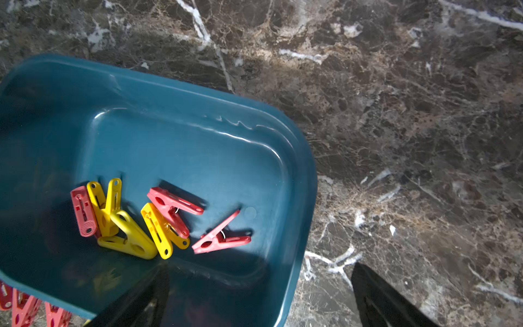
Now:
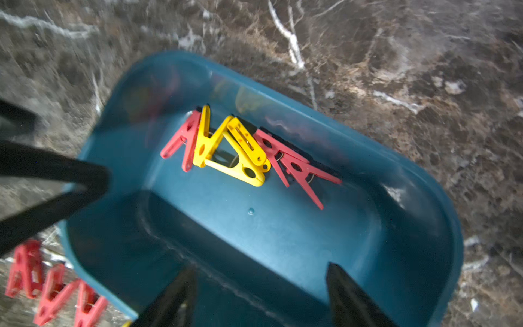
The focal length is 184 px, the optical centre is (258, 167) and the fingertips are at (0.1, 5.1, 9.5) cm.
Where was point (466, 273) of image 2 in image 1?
[383, 204]
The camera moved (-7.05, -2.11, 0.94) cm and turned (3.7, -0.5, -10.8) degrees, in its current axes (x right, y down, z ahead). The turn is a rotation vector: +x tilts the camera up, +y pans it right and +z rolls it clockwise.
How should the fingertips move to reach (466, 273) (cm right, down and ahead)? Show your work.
Match in image 1: (383, 204)
Lens distortion: small
With the camera's turn undone = (383, 204) rotated by (-3.7, 0.5, 10.8) degrees = (377, 240)
Disparity in x = 377 - 466 = -89 px
Pixels from centre = 377 - 258 = 119 px
Depth = (focal length · move right - pixels from centre · move ahead) / disparity = (184 · (-7.05) - 119 · 0.94) / (-89) = (-1297.2 - 111.86) / (-89) = -1409.06 / (-89) = 15.8 cm
Right of the camera ≈ 18.0 cm
Down from the camera ≈ 8.5 cm
Offset = (right, down, depth) - fingertips = (18.0, 8.5, 15.8) - (0.1, 5.1, 9.5) = (17.9, 3.4, 6.3) cm
If I closed now, would that point be between the fingertips? no
